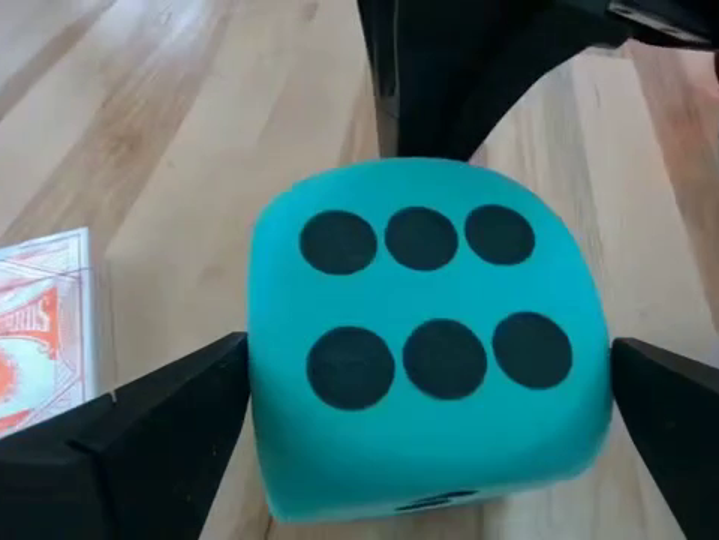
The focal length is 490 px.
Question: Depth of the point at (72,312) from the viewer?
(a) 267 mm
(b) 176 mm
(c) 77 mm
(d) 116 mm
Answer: b

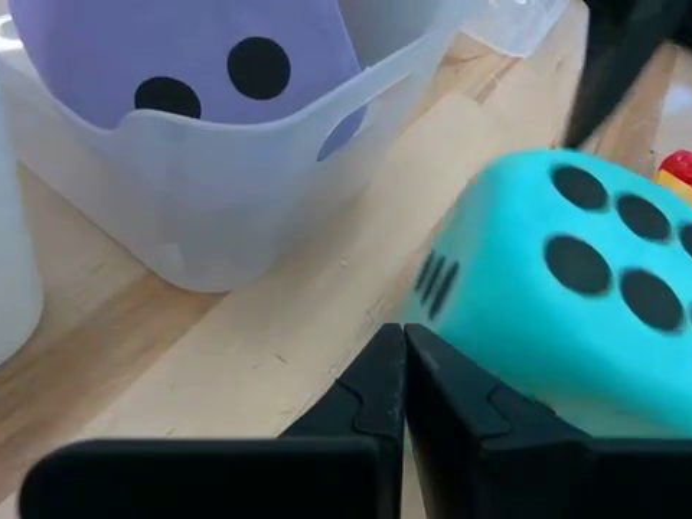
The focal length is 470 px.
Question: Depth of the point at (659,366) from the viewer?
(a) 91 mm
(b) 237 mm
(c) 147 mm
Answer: a

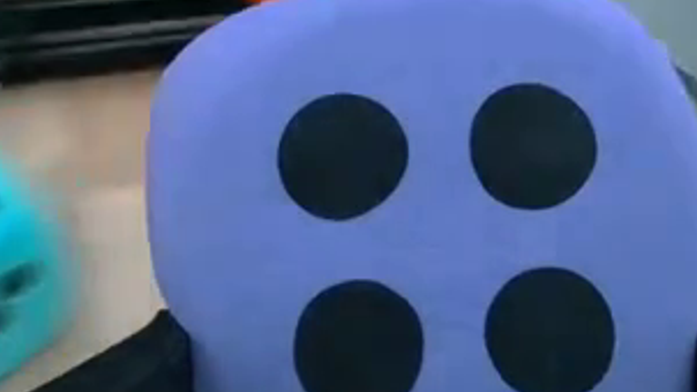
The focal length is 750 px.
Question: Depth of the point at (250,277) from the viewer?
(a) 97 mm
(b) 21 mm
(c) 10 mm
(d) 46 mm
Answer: a

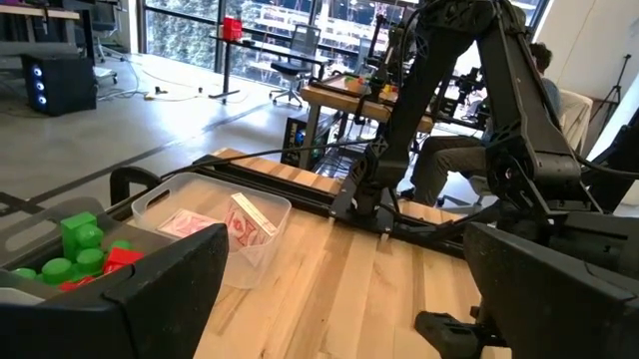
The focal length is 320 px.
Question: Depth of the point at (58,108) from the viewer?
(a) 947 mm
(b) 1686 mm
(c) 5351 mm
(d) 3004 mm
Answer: d

